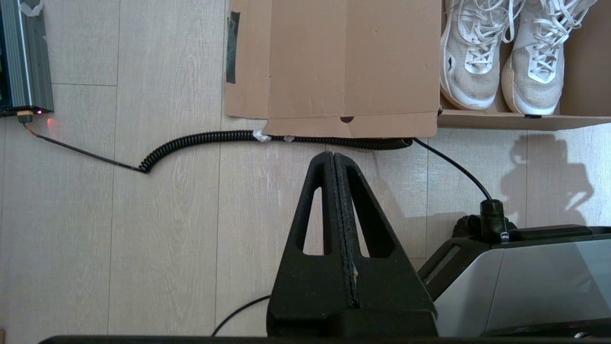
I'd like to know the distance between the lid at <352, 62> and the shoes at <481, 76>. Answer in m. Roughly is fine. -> Estimated: 0.24 m.
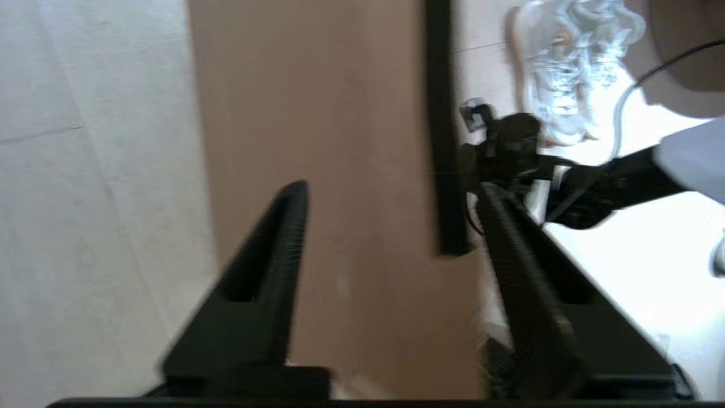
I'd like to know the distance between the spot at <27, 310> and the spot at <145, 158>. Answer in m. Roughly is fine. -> Estimated: 0.26 m.
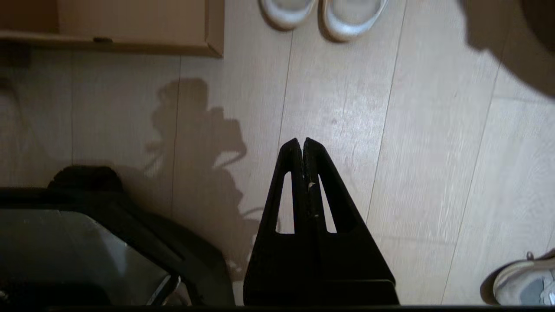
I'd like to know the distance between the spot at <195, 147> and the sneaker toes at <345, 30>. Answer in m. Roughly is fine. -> Estimated: 0.35 m.
